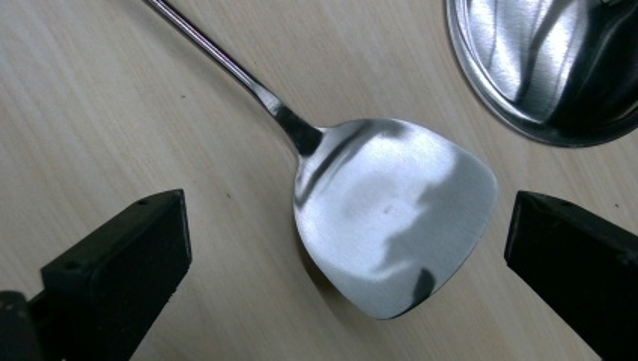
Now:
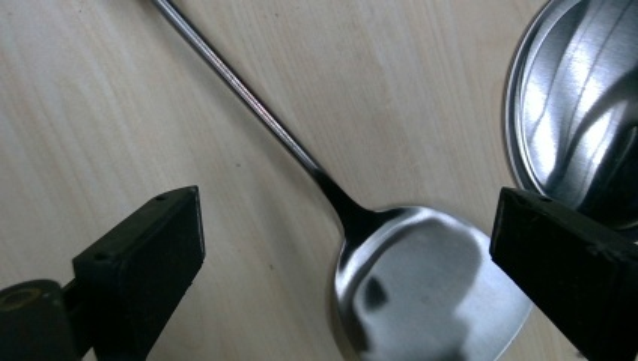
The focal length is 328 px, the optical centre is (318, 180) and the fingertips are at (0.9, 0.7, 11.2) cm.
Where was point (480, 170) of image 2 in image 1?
[432, 81]
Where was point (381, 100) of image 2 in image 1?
[317, 19]
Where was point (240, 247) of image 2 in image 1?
[194, 178]
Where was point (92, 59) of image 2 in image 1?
[29, 7]
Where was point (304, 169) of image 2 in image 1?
[249, 94]
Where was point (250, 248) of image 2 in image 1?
[204, 178]
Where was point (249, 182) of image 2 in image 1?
[195, 113]
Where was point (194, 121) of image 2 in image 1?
[135, 57]
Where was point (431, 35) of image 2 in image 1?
out of view
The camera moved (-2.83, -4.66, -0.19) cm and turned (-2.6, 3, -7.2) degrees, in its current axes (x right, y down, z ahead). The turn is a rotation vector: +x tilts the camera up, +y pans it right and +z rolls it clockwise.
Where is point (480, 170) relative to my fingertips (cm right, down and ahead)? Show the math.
In image 1: (432, 81)
Lens distortion: small
With the camera's turn undone = (432, 81) rotated by (2.6, -3, 7.2) degrees = (427, 81)
Parallax in y = 81 - 170 = -89 px
Pixels from centre = 81 - 180 = -99 px
Depth = (focal length · move down - pixels from centre · move ahead) / parallax = (328 · (-4.66) - (-99) · (-0.19)) / (-89) = (-1528.48 - 18.81) / (-89) = -1547.29 / (-89) = 17.4 cm
Right of the camera = (x - centre x) · depth / focal length = (480 - 318) · 17.4 / 328 = 8.6 cm
Down from the camera = (y - centre y) · depth / focal length = (170 - 180) · 17.4 / 328 = -0.5 cm
From the fingertips = (right, down, depth) - fingertips = (8.6, -0.5, 17.4) - (0.9, 0.7, 11.2) = (7.7, -1.2, 6.2) cm
Between the fingers? no
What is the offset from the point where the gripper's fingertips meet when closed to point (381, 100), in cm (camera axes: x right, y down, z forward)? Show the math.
In image 1: (317, 19)
Lens distortion: small
With the camera's turn undone = (317, 19) rotated by (2.6, -3, 7.2) degrees = (321, 0)
Parallax in y = 0 - 100 = -100 px
Pixels from centre = 0 - 180 = -180 px
Depth = (focal length · move down - pixels from centre · move ahead) / parallax = (328 · (-4.66) - (-180) · (-0.19)) / (-100) = (-1528.48 - 34.2) / (-100) = -1562.68 / (-100) = 15.6 cm
Right of the camera = (x - centre x) · depth / focal length = (381 - 318) · 15.6 / 328 = 3.0 cm
Down from the camera = (y - centre y) · depth / focal length = (100 - 180) · 15.6 / 328 = -3.8 cm
From the fingertips = (right, down, depth) - fingertips = (3.0, -3.8, 15.6) - (0.9, 0.7, 11.2) = (2.1, -4.5, 4.4) cm
Between the fingers? no
